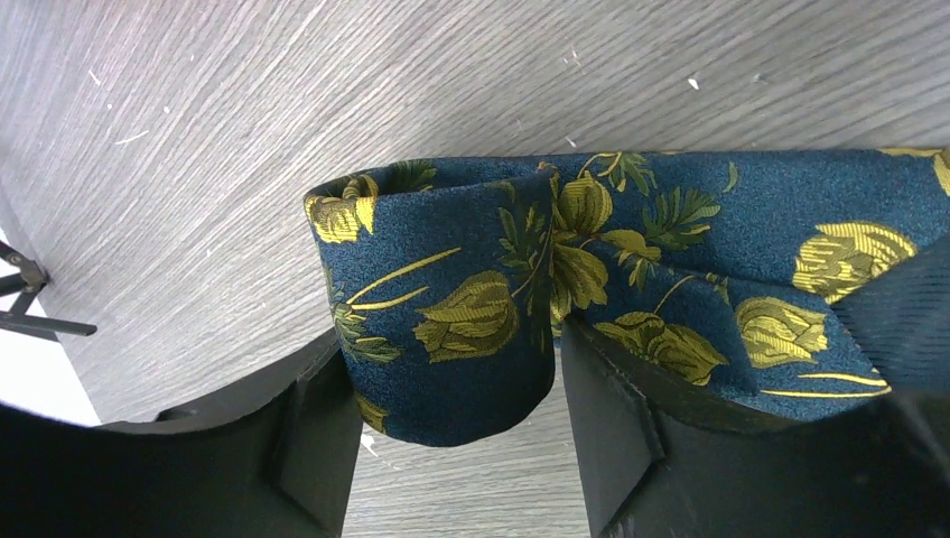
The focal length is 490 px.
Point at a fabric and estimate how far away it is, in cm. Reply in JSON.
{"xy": [704, 249], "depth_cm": 12.3}
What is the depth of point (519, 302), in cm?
11.0
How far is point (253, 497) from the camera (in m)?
0.071
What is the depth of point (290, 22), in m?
0.182
